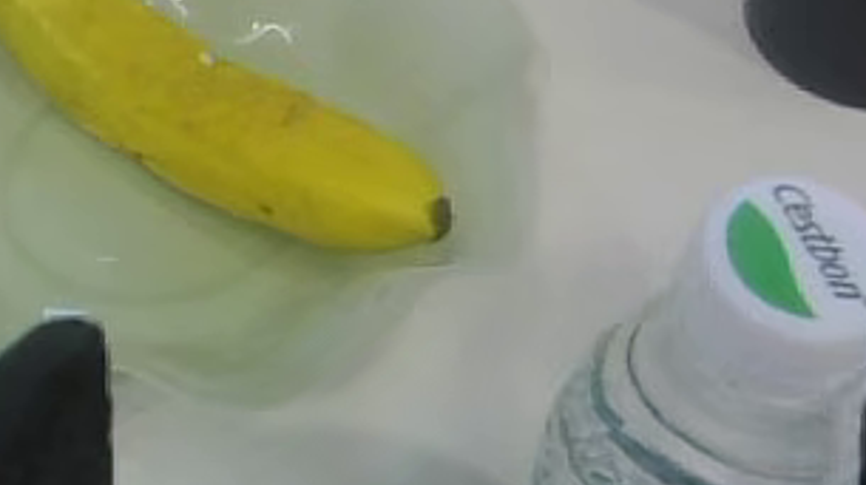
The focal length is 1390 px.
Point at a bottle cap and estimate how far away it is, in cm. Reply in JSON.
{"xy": [790, 279], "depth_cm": 21.0}
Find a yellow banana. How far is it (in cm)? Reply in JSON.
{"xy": [242, 140], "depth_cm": 39.3}
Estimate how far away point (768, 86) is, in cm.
48.3
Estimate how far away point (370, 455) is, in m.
0.376
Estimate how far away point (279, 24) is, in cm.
46.6
